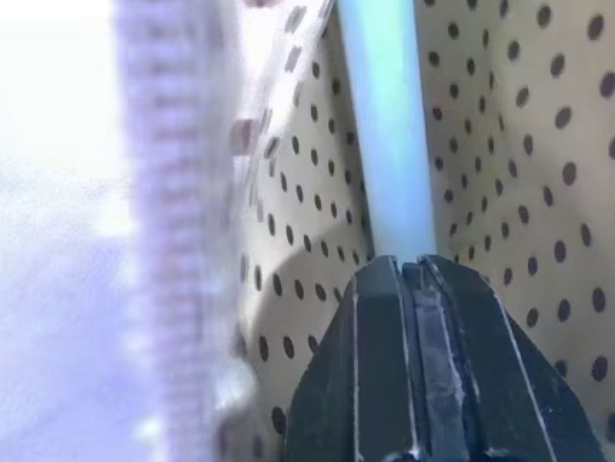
the slim smooth lime green marker at (388, 94) camera depth = 3.8 in
nearest to cam (the point at (475, 328)|the point at (528, 76)) = the point at (475, 328)
Euclidean distance the slim smooth lime green marker at (388, 94) to the point at (183, 47) = 2.0 in
real distance the point at (473, 330) to the point at (528, 76) = 1.9 in
the point at (473, 330) z distance from camera = 2.6 in
the point at (298, 417) camera distance = 2.5 in
closer one (the point at (183, 47), the point at (601, 42)) = the point at (183, 47)
measured depth of the point at (564, 330) = 3.2 in
